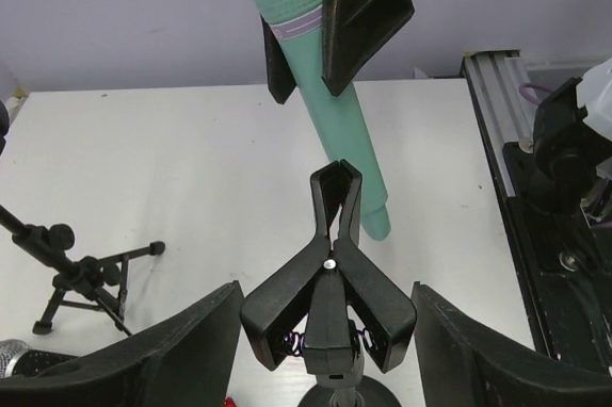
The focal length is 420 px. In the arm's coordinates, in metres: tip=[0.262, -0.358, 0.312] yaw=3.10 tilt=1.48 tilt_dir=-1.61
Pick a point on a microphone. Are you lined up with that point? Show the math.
Microphone: at (290, 6)
Spot straight below the gripper: (326, 296)
Error right in the image: about -0.020 m
Error up in the image: about 0.159 m
Image right, in the arm's axes = (cos(yaw), sin(yaw)) = (cos(3.10), sin(3.10)) = (-0.999, 0.042)
Image up, in the arm's axes = (-sin(yaw), cos(yaw)) = (-0.042, -0.999)
Move = error right * image right + error up * image up = -0.020 * (-0.999, 0.042) + 0.159 * (-0.042, -0.999) = (0.013, -0.160) m
New position = tip + move = (0.262, -0.358) + (0.013, -0.160) = (0.275, -0.518) m
Length of the move = sqrt(0.013^2 + (-0.160)^2) = 0.161 m
Lined up (within 0.02 m)? 0.161 >= 0.02, so no
